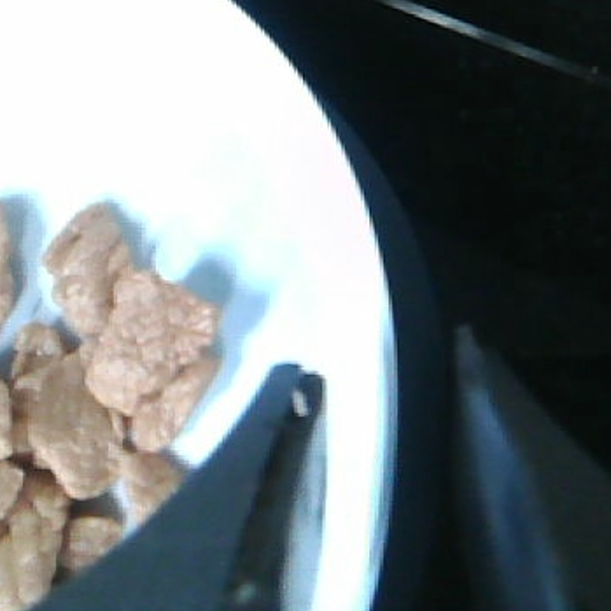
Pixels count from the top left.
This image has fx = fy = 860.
* **the plate at (77, 86) depth along approach from the jaw tips:** 8 cm
* **the plate at (77, 86) vert. offset from the gripper axis, wrist cam:** 3 cm up
* **fingers to the meat at (25, 435) forward along the gripper's pointing direction:** 3 cm
* **finger alignment to the meat at (25, 435):** 6 cm left / 2 cm down
